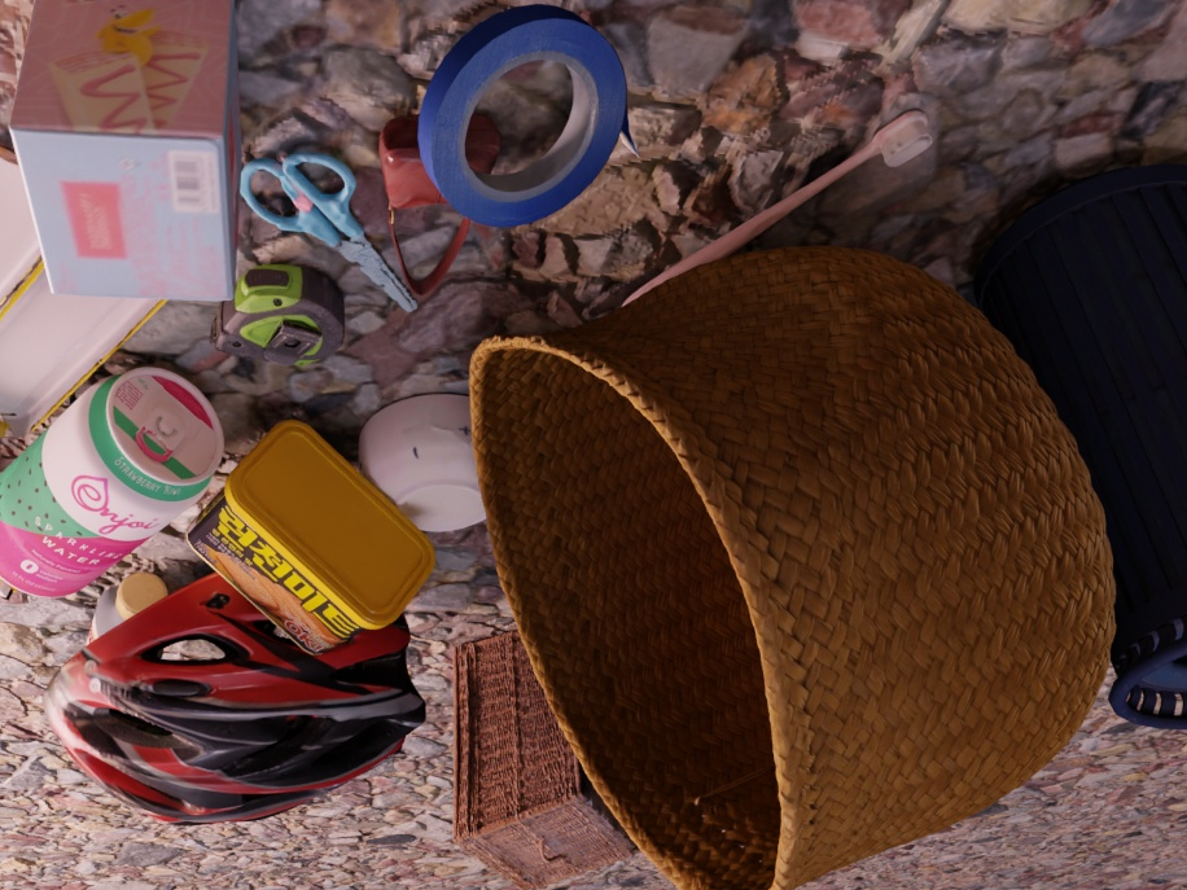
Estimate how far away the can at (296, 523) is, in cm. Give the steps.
Edges: (232, 471), (395, 620)
True size across the view ≈ 13.9 cm
Size in pixels = sqrt((395 - 232)^2 + (620 - 471)^2) = 221 px
Focal length ≈ 1190 px
Distance = focal length * true size / size in pixels = 1190 * 13.9 / 221 = 74.8 cm
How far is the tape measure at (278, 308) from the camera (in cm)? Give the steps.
Edges: (215, 318), (345, 318)
True size across the view ≈ 6.9 cm
Size in pixels = 345 - 215 = 130 px
Distance = focal length * true size / size in pixels = 1190 * 6.9 / 130 = 63.2 cm
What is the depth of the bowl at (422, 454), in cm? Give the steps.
Edges: (427, 393), (427, 532)
True size across the view ≈ 8.8 cm
Size in pixels = 532 - 393 = 139 px
Distance = focal length * true size / size in pixels = 1190 * 8.8 / 139 = 75.3 cm
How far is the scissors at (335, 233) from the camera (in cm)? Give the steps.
Edges: (239, 189), (417, 303)
True size across the view ≈ 10.7 cm
Size in pixels = sqrt((417 - 239)^2 + (303 - 189)^2) = 211 px
Distance = focal length * true size / size in pixels = 1190 * 10.7 / 211 = 60.3 cm
